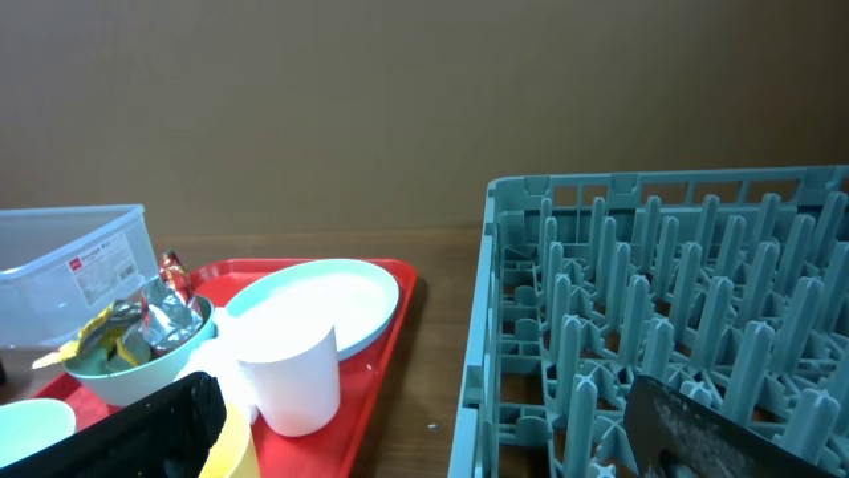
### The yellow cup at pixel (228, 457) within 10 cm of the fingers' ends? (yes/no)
No.

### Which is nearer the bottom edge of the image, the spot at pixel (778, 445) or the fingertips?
The spot at pixel (778, 445).

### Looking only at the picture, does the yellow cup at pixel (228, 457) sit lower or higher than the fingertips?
Lower.

